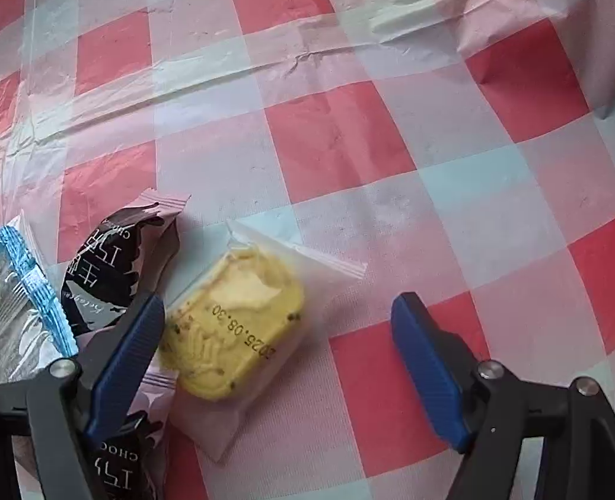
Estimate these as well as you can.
(1) How far away from the viewer does the spot at 62,200 sit?
Solution: About 15.4 cm.
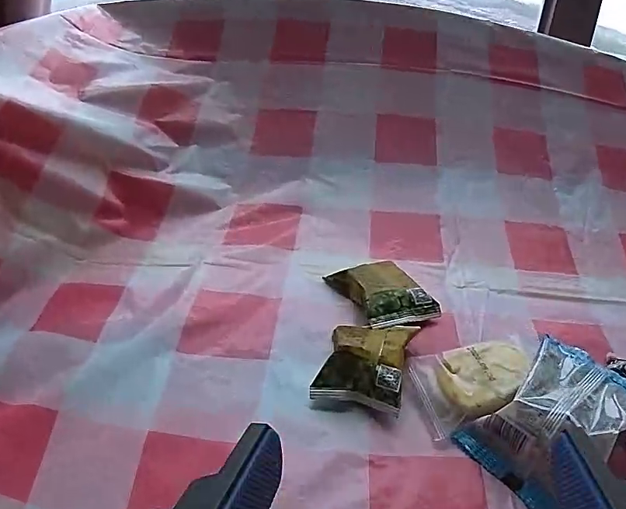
(2) How far away from the viewer does the spot at 530,348 sit?
Solution: About 27.4 cm.
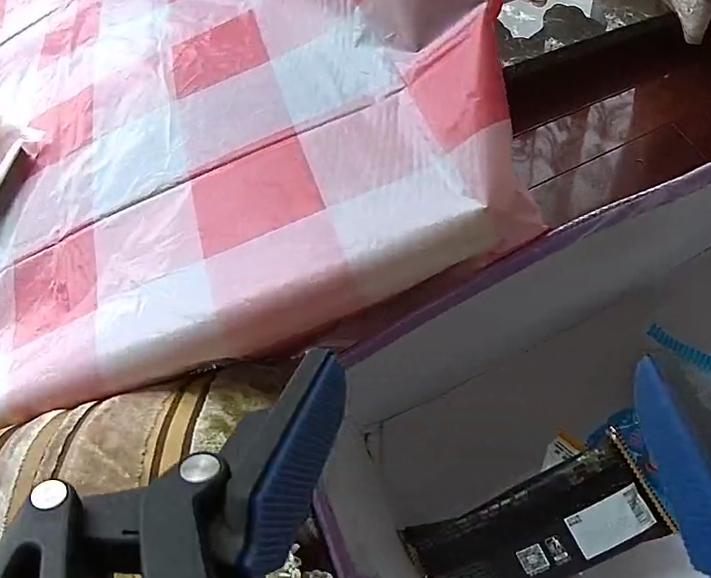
(3) How far away from the viewer does the spot at 104,102 sit?
Solution: About 30.0 cm.
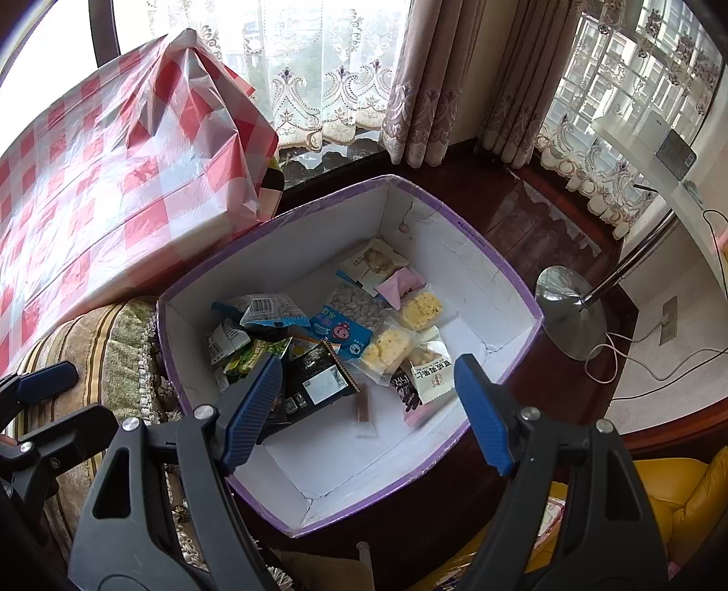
(4) How far away from the viewer does the spot at 594,385 sit?
Solution: About 79.1 cm.
